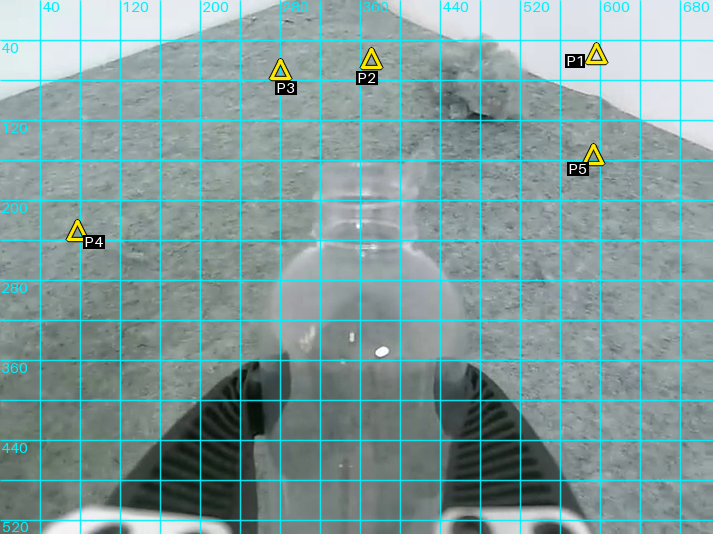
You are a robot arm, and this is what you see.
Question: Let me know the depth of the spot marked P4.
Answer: 25.0 centimetres

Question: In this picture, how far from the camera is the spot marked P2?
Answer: 34.3 centimetres

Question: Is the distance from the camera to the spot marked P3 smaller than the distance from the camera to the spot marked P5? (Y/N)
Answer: N

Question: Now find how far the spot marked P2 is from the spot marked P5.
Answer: 15.7 centimetres

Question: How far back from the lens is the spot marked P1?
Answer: 31.0 centimetres

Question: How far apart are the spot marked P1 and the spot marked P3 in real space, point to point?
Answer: 19.9 centimetres

